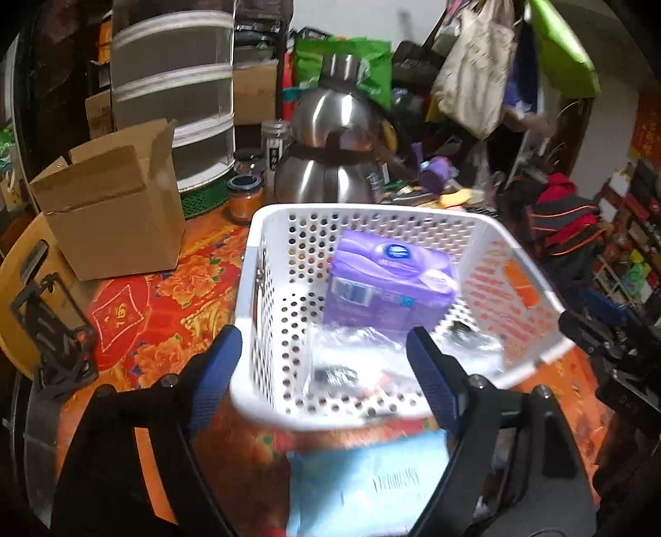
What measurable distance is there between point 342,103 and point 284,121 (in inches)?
8.38

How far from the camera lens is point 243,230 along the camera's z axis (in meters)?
0.413

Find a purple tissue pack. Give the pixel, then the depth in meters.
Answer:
[388,285], 0.212 meters

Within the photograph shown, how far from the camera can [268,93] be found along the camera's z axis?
2.205 feet

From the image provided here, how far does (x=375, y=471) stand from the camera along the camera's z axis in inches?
5.89

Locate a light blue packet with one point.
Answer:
(372, 483)

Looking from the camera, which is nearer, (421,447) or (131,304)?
(421,447)

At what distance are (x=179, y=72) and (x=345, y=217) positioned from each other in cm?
33.6

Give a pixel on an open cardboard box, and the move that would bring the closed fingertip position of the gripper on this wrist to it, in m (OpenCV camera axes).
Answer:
(112,207), offset (-0.262, -0.102, 0.097)

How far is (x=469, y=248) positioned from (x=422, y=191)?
23.7cm

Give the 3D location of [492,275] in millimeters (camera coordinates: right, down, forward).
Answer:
(222, 19, 281)

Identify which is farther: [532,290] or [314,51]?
[314,51]

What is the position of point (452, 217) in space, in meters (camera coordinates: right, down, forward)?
(0.160, -0.054, 0.284)

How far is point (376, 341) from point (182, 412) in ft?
0.662

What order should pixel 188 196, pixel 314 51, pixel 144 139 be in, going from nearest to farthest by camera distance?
pixel 144 139, pixel 188 196, pixel 314 51

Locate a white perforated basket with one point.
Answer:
(265,264)

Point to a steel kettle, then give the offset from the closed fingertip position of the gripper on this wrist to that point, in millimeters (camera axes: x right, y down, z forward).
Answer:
(331, 165), offset (9, -154, 173)

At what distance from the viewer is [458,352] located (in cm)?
25.9

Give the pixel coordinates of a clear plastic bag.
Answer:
(351,364)

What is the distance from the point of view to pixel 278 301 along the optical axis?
0.300m

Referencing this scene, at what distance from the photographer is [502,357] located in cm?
24.1

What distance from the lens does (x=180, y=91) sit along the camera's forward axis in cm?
27.9

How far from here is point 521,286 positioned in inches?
9.05
